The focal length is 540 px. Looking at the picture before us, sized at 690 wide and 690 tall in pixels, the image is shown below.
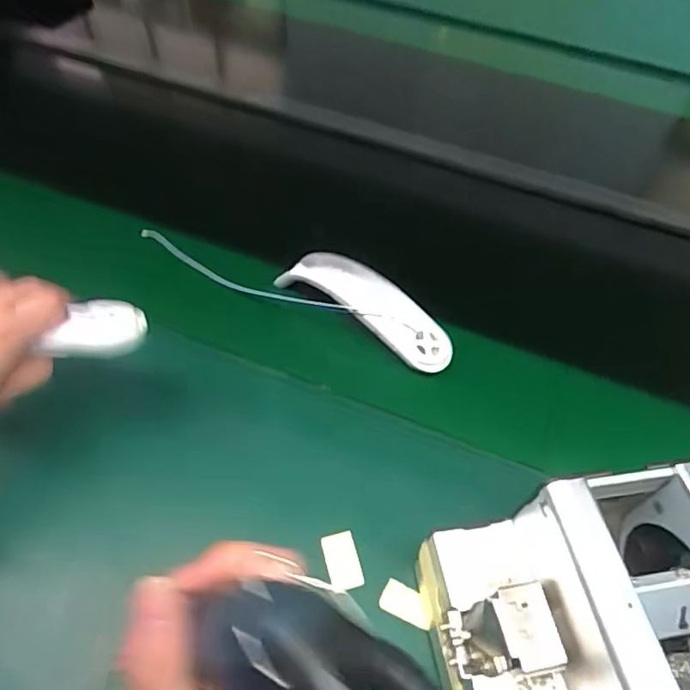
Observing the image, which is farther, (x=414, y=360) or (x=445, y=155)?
(x=445, y=155)

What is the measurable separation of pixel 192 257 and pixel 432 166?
0.388 metres

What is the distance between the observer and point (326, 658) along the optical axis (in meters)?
0.378

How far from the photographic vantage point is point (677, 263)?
3.698 ft

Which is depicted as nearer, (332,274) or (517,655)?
(517,655)

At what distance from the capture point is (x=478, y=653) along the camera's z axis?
315 millimetres

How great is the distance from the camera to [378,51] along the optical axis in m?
1.161

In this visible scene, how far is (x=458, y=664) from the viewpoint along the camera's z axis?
326 millimetres

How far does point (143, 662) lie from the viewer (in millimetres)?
191

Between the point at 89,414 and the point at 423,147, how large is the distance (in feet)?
1.828

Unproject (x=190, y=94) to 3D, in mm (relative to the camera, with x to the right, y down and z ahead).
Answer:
(-247, -401, 871)

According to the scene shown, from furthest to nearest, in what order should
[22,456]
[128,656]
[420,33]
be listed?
[420,33], [22,456], [128,656]

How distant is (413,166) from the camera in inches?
32.01

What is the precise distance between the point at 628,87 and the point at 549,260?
353 mm

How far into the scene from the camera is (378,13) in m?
1.113

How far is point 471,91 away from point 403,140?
0.450 metres

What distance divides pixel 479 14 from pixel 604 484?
1.064 metres

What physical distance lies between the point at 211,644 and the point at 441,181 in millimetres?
763

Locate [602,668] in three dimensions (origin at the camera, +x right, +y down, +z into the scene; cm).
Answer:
(14.2, 17.9, 30.1)

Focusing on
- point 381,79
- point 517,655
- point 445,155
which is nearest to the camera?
point 517,655

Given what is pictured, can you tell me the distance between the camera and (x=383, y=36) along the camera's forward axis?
115.6 cm

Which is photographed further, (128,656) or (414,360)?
(414,360)

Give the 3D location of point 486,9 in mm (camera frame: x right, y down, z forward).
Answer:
(278, -661, 1070)
